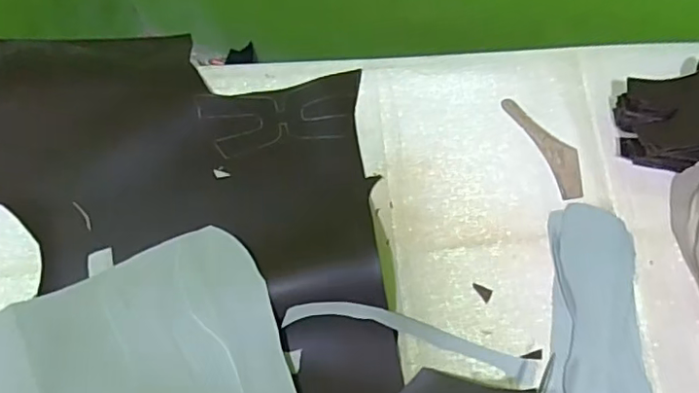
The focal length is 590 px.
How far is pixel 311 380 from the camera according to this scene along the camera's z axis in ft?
2.120

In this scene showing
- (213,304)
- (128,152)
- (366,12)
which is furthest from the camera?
(366,12)

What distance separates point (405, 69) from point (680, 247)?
389 mm

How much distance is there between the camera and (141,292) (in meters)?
0.653

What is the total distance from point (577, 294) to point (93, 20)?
3.833 ft

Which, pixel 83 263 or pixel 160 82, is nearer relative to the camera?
pixel 83 263

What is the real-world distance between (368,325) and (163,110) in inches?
14.59

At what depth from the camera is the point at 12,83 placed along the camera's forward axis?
0.760 meters

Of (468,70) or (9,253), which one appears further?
(468,70)

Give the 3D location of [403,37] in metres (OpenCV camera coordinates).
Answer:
(0.112, -0.329, 1.245)

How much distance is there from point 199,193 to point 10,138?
9.87 inches

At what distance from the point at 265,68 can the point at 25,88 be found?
0.313 m

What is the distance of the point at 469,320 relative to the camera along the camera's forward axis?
67.4 cm

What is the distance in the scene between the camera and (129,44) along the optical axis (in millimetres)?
819

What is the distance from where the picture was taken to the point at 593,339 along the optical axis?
26.14 inches

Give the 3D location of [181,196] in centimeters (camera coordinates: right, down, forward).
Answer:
(-20.4, -0.1, 71.1)

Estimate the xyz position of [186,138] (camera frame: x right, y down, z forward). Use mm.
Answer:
(-204, -72, 734)

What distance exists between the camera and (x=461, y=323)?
673 mm

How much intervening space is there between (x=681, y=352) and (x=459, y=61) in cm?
42.9

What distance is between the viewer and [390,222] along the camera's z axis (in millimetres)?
717

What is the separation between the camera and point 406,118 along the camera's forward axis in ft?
2.496

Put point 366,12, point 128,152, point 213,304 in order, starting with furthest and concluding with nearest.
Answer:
point 366,12 → point 128,152 → point 213,304
